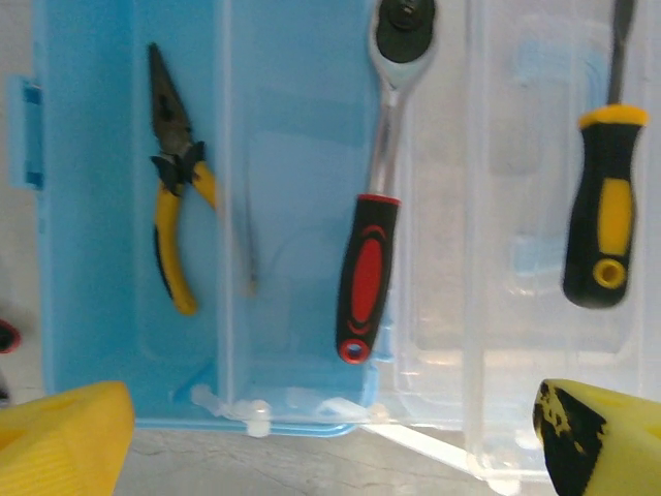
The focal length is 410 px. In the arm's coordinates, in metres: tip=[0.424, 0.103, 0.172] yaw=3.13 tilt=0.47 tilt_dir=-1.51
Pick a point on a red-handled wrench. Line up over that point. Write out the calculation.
Red-handled wrench: at (370, 258)
Where the gripper would land: (337, 341)
Offset right in the image: about 0.013 m
Offset up in the image: about 0.032 m
Image right, in the arm's axes = (cos(yaw), sin(yaw)) = (cos(3.13), sin(3.13)) = (-1.000, 0.012)
Image up, in the arm's axes = (-sin(yaw), cos(yaw)) = (-0.012, -1.000)
Move = offset right * image right + offset up * image up = 0.013 * (-1.000, 0.012) + 0.032 * (-0.012, -1.000) = (-0.013, -0.032) m
Target = tip + move = (0.424, 0.103) + (-0.013, -0.032) = (0.411, 0.071) m
Length of the move = sqrt((-0.013)^2 + (-0.032)^2) = 0.035 m
Lined up already (within 0.02 m)? 0.035 >= 0.02, so no
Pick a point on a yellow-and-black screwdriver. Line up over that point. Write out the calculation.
Yellow-and-black screwdriver: at (599, 222)
Where the gripper would land: (337, 341)
Offset right in the image: about 0.080 m
Offset up in the image: about 0.042 m
Image right, in the arm's axes = (cos(yaw), sin(yaw)) = (cos(3.13), sin(3.13)) = (-1.000, 0.012)
Image up, in the arm's axes = (-sin(yaw), cos(yaw)) = (-0.012, -1.000)
Move = offset right * image right + offset up * image up = 0.080 * (-1.000, 0.012) + 0.042 * (-0.012, -1.000) = (-0.081, -0.041) m
Target = tip + move = (0.424, 0.103) + (-0.081, -0.041) = (0.343, 0.062) m
Length of the move = sqrt((-0.081)^2 + (-0.041)^2) = 0.091 m
Lined up already (within 0.02 m)? 0.091 >= 0.02, so no
